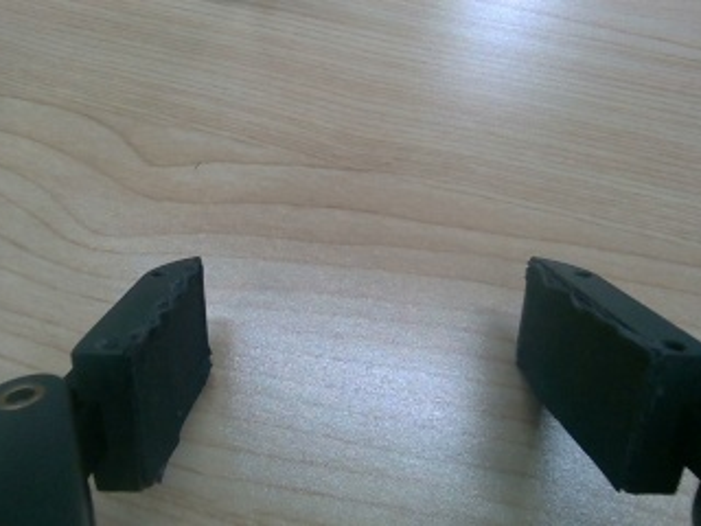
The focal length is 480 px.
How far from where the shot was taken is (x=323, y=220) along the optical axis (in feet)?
0.42

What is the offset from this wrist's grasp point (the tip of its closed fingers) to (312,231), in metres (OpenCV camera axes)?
(-0.013, -0.015, 0.014)

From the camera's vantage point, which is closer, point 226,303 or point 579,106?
point 226,303

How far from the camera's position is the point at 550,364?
0.278ft

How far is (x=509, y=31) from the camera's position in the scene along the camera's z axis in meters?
0.17

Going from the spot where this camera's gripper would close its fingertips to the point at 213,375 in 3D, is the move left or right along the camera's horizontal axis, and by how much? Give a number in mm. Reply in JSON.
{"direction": "left", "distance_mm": 34}

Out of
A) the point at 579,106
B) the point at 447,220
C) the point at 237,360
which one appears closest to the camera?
the point at 237,360

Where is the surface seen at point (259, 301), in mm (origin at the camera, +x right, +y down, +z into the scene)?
(-23, 10, 117)

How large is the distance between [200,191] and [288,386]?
0.06 metres

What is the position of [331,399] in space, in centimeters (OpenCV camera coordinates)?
(-0.4, 3.1, 10.8)

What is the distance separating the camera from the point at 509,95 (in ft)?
0.50

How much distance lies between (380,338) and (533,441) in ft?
0.13

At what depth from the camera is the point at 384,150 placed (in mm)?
140

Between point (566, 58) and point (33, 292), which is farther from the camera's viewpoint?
point (566, 58)

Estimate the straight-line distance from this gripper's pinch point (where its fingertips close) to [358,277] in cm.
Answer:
1.0

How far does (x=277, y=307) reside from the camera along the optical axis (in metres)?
0.12

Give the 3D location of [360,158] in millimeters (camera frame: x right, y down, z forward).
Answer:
(3, -30, 138)

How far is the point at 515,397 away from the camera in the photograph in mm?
110

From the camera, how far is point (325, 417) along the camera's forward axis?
106 mm

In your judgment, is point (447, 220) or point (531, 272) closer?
point (531, 272)

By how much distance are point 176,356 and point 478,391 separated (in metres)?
0.07

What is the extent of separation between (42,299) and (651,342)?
0.415ft

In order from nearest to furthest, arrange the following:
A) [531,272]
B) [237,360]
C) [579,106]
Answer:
[531,272], [237,360], [579,106]

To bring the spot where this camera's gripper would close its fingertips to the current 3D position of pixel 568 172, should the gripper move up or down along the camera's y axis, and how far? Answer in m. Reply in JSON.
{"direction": "up", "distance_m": 0.033}

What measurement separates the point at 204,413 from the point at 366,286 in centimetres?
4.9

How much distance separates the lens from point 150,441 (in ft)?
0.22

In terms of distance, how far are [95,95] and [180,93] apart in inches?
1.06
